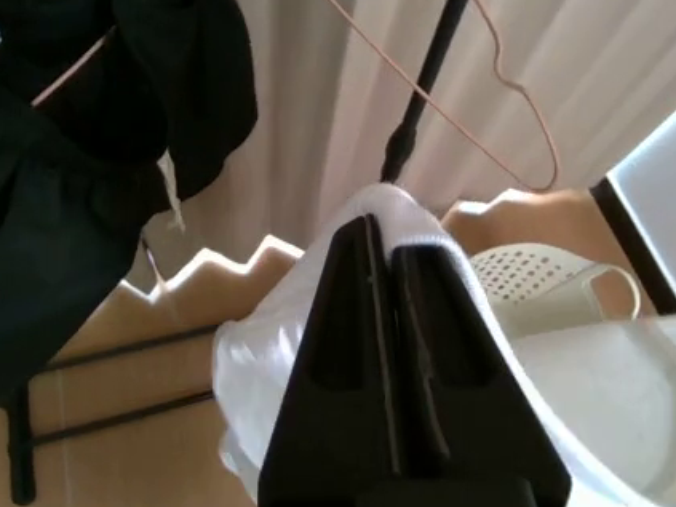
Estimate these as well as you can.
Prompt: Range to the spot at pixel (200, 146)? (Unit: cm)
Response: Looks like 70.0 cm.

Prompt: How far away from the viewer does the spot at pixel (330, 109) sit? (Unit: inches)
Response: Depth: 37.1 in.

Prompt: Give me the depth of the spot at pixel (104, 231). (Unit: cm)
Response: Maybe 54.0 cm.

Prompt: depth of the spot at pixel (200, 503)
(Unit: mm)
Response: Somewhere near 1192 mm.

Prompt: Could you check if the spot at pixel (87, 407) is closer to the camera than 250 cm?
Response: Yes

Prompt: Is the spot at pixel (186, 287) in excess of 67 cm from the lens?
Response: Yes

